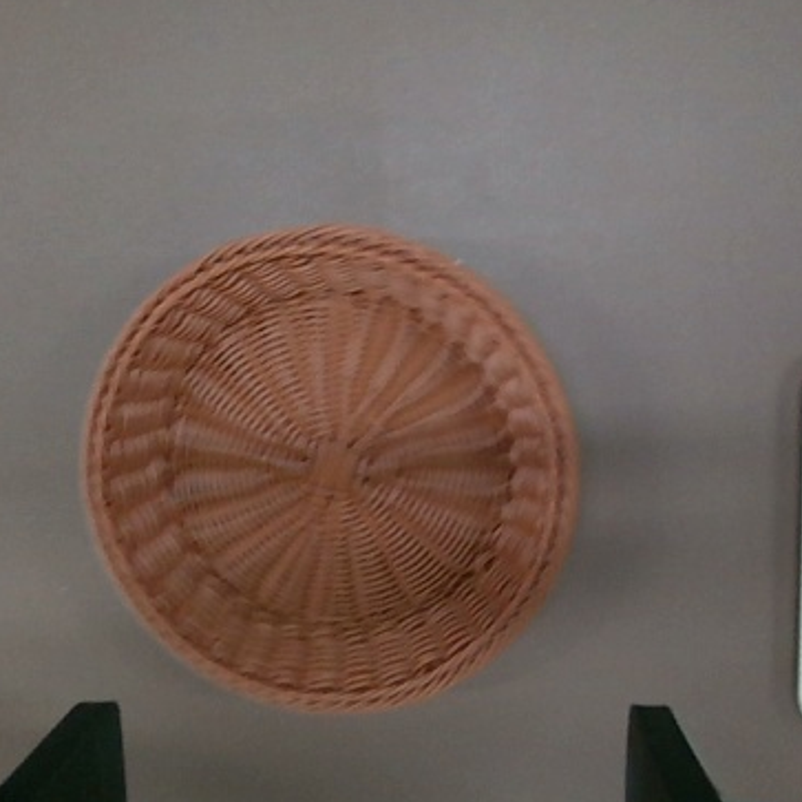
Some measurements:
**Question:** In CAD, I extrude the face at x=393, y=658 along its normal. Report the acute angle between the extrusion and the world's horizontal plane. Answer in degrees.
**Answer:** 38

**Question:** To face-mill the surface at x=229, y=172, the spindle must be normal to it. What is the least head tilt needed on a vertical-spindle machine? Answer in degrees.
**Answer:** 0

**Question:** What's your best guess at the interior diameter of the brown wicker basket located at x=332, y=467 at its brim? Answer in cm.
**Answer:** 27

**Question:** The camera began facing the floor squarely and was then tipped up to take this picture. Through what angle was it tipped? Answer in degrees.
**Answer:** 8

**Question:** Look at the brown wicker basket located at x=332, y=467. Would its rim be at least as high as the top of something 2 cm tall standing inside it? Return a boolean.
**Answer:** True

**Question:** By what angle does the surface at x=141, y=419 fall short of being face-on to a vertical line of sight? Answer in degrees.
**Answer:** 55

